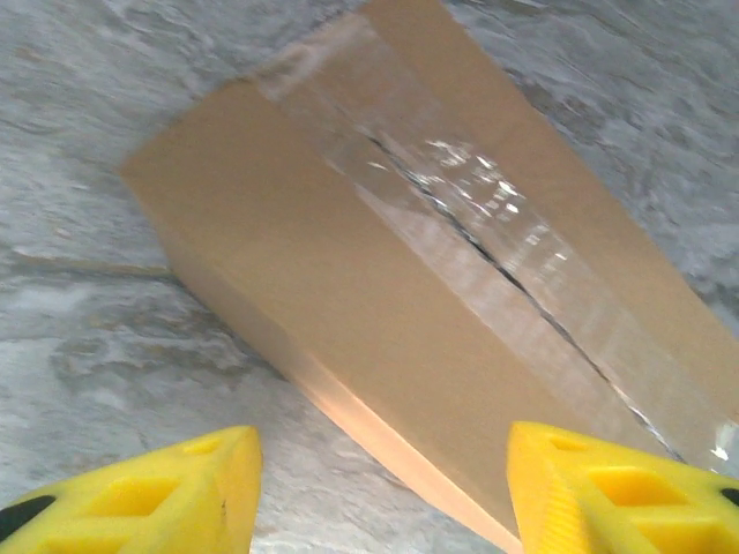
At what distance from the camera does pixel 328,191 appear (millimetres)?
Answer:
146 mm
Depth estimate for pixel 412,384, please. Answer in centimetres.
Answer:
14.6 cm
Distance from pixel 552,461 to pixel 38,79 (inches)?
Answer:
13.4 in
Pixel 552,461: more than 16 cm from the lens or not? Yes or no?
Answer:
No
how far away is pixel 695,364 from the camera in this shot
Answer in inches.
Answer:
7.4 in
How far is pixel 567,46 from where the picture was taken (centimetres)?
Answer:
43.6 cm
